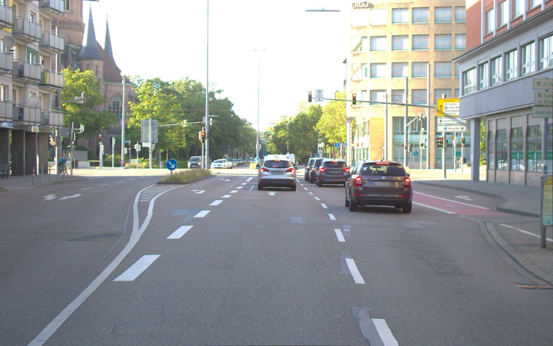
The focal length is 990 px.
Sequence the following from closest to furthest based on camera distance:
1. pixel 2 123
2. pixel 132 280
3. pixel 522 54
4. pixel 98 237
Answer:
1. pixel 132 280
2. pixel 98 237
3. pixel 522 54
4. pixel 2 123

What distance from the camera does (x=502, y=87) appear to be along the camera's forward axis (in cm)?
5594

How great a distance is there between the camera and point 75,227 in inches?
834

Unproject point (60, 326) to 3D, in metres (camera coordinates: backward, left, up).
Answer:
(-9.15, 1.98, -1.44)

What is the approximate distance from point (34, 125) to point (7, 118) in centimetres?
953

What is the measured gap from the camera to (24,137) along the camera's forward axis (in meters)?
67.1

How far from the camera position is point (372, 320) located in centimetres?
960

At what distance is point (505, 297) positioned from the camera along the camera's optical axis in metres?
11.5

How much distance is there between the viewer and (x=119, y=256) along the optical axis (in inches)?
592

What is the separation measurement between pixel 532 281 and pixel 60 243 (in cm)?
848

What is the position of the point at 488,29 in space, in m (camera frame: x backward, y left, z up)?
(-61.43, -13.32, 8.62)

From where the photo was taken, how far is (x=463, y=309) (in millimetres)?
10641

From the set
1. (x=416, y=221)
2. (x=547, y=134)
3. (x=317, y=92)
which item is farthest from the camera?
(x=317, y=92)

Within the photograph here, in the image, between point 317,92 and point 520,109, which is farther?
point 317,92

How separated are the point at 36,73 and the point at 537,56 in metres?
32.6

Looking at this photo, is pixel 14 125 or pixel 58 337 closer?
pixel 58 337

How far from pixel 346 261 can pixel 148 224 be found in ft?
25.5

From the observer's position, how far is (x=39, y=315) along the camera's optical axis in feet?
32.2

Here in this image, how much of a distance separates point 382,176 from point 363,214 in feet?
4.24

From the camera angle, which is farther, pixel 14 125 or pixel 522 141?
pixel 14 125

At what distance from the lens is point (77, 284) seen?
39.6 feet

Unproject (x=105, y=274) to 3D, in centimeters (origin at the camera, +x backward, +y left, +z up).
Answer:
(-1301, 223, -137)

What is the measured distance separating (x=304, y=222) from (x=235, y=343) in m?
14.1
